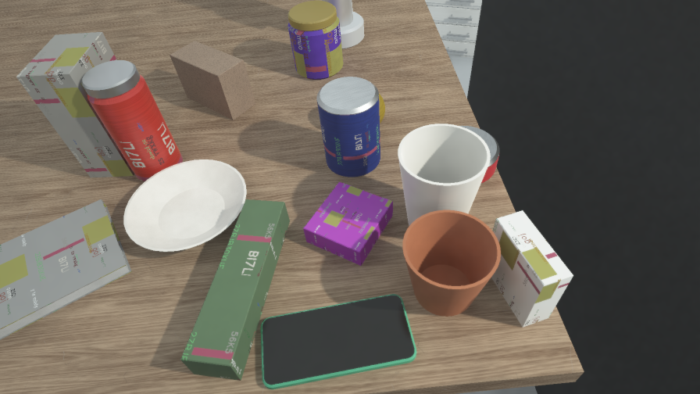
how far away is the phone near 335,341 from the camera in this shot 41.7cm
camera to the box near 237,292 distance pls 42.7cm
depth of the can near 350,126 50.4cm
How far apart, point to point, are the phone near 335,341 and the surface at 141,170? 34.8cm
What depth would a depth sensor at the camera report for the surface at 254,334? 43.3cm
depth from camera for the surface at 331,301 45.5cm
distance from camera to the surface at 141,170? 57.1cm
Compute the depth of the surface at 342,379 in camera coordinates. 40.1cm
